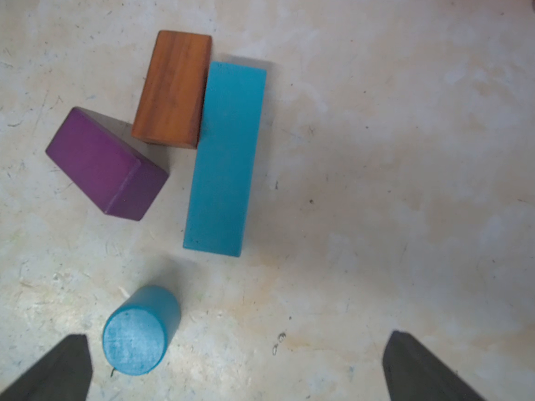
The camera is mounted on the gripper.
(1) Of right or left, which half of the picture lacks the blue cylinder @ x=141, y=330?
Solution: Right.
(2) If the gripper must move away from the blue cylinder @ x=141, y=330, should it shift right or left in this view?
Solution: Right.
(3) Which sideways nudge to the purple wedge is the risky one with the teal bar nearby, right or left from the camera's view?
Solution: Right.
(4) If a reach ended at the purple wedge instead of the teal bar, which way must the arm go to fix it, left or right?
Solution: Right.
